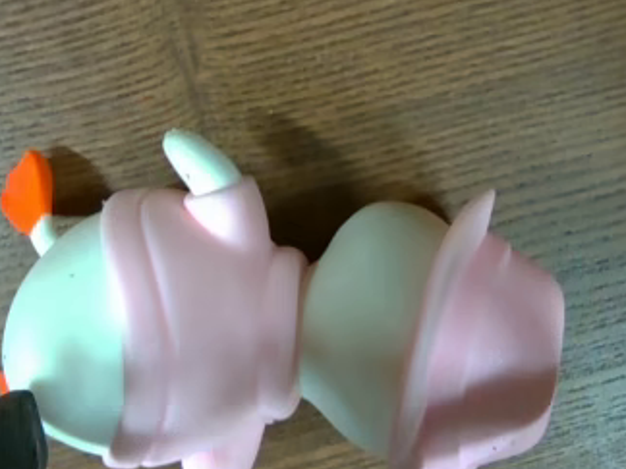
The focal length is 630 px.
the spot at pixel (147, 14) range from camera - 14.2 centimeters.
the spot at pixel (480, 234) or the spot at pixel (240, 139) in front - The spot at pixel (480, 234).
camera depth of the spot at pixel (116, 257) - 11.1 centimeters.
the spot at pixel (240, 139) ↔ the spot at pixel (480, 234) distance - 6.4 centimeters.
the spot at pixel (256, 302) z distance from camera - 11.8 centimeters.
